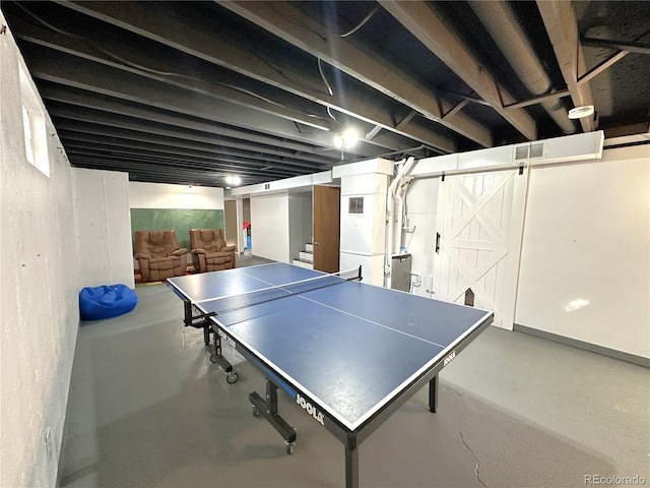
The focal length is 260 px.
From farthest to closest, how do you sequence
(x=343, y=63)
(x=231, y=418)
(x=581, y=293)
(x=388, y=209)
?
(x=388, y=209)
(x=581, y=293)
(x=231, y=418)
(x=343, y=63)

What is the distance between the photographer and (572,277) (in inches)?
124

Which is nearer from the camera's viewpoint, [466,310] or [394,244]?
[466,310]

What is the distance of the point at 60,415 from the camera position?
1.75 meters

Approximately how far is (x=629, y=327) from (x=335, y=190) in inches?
179

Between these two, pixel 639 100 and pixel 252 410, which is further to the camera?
pixel 639 100

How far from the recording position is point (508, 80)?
2129 millimetres

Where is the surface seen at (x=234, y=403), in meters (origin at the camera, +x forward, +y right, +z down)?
(2.19, -0.75, 1.32)

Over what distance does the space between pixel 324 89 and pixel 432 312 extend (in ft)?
6.20

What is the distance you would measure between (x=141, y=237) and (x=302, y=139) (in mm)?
5479

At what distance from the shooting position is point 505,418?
2037mm

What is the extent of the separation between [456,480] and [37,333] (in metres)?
2.42

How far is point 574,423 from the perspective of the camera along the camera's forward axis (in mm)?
1989

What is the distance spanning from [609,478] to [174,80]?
3.75 metres

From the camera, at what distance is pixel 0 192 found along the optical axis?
893 millimetres

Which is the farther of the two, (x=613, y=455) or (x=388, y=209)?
(x=388, y=209)

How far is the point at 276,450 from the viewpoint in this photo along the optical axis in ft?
5.72

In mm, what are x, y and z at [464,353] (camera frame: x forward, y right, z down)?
(2977, 1577, 1233)

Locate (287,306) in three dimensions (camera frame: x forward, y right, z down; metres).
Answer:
(2.11, -0.30, 0.50)

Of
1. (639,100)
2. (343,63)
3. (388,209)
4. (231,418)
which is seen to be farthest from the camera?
(388,209)

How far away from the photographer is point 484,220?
12.4 ft

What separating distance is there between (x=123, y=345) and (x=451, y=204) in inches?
188

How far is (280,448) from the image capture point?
1.76 meters
